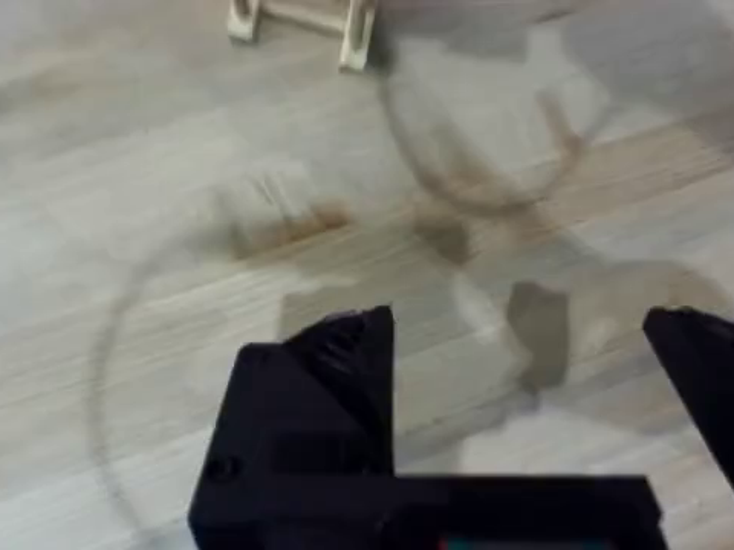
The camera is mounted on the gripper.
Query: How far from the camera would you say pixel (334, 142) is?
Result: In this image, the depth of pixel (334, 142) is roughly 0.355 meters.
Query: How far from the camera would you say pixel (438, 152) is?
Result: In this image, the depth of pixel (438, 152) is roughly 0.361 meters.
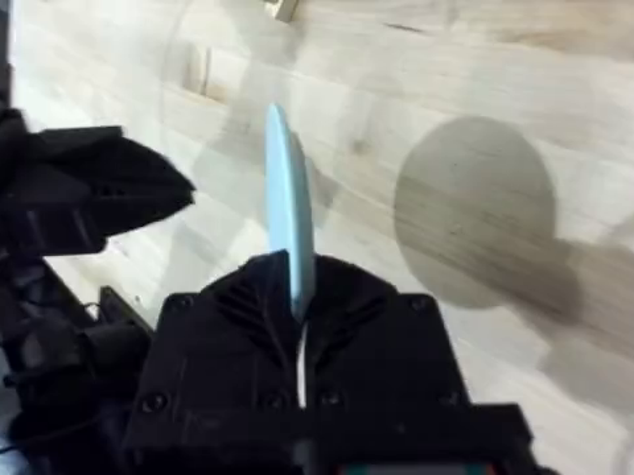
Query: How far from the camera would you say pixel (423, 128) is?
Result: In this image, the depth of pixel (423, 128) is roughly 0.318 meters.
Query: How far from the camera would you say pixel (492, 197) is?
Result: In this image, the depth of pixel (492, 197) is roughly 0.293 meters.
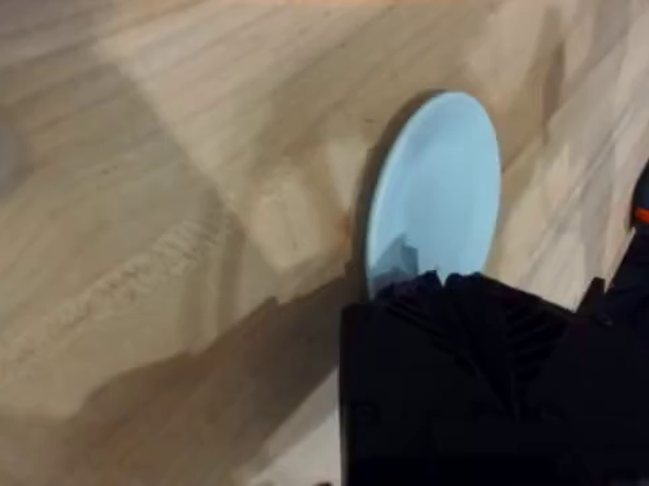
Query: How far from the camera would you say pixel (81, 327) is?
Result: In this image, the depth of pixel (81, 327) is roughly 0.113 meters.
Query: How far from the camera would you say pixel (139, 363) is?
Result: In this image, the depth of pixel (139, 363) is roughly 0.126 meters.
